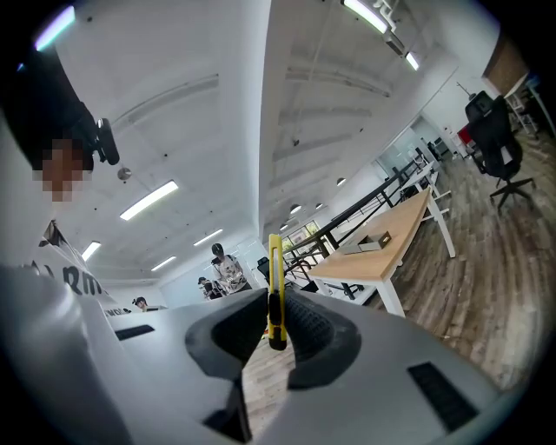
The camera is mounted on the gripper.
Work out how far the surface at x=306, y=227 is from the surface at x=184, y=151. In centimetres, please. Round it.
751 centimetres

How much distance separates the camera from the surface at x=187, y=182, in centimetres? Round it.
291 centimetres

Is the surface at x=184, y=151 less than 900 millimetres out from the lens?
no

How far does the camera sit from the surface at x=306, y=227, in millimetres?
8440 millimetres

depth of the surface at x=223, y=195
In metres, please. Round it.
4.29 metres

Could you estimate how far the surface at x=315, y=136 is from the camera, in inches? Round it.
151 inches

